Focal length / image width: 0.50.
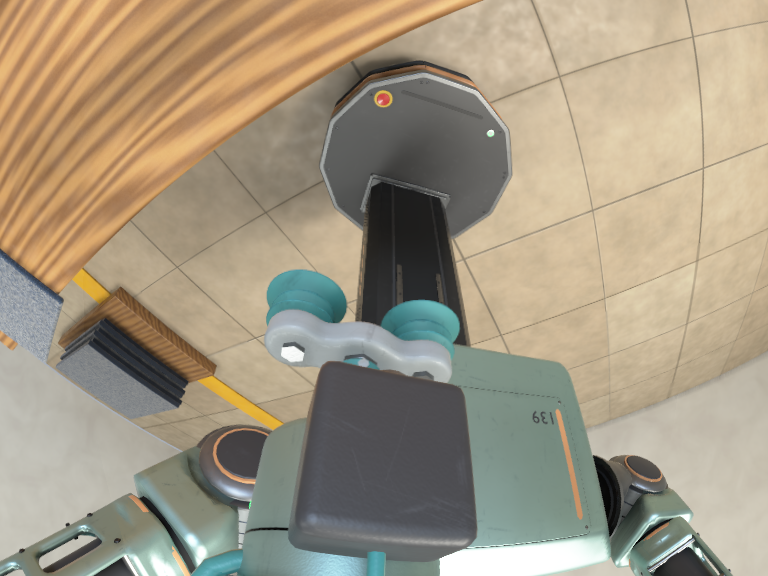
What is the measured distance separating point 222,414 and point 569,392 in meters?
2.915

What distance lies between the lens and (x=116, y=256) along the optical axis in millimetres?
1610

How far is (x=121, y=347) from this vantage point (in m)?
1.836

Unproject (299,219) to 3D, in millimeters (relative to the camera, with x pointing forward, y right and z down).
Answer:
(1481, -336, -273)

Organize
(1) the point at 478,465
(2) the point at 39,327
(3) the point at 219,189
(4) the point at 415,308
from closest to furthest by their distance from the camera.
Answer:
1. (4) the point at 415,308
2. (1) the point at 478,465
3. (2) the point at 39,327
4. (3) the point at 219,189

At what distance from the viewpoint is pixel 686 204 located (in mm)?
1343

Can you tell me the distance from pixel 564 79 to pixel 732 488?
3.275m

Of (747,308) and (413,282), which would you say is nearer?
(413,282)

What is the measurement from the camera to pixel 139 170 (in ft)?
1.576

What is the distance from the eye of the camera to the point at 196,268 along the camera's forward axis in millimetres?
1668

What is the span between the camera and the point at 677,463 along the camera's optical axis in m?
2.280

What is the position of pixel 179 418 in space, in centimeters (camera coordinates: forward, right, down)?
(290.3, -179.9, 114.8)

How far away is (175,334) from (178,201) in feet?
3.142

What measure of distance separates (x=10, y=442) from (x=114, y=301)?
2.048 metres

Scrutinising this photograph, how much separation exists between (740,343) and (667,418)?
91.9 cm

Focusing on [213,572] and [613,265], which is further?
[613,265]

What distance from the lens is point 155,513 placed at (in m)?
0.220

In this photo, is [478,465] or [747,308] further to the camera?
[747,308]

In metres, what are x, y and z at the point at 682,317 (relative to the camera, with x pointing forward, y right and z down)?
(1.894, 1.879, 0.186)

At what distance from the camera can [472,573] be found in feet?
0.906

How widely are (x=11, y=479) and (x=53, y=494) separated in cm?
42.1

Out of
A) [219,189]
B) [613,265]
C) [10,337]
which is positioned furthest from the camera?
[613,265]

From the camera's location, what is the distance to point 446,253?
90.6cm
